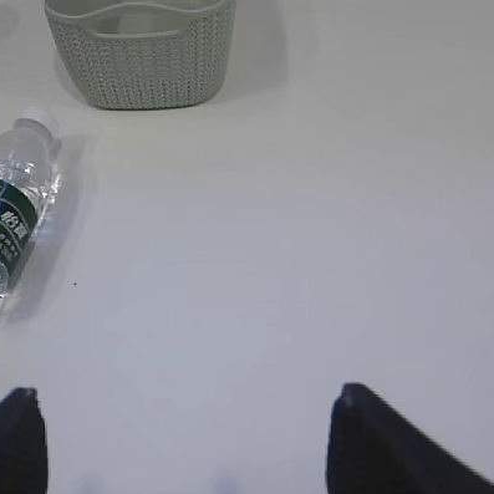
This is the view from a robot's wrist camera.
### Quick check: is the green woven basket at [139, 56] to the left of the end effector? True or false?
True.

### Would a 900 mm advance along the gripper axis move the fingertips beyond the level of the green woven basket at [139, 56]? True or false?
True.

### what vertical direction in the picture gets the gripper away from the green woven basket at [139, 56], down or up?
Down.

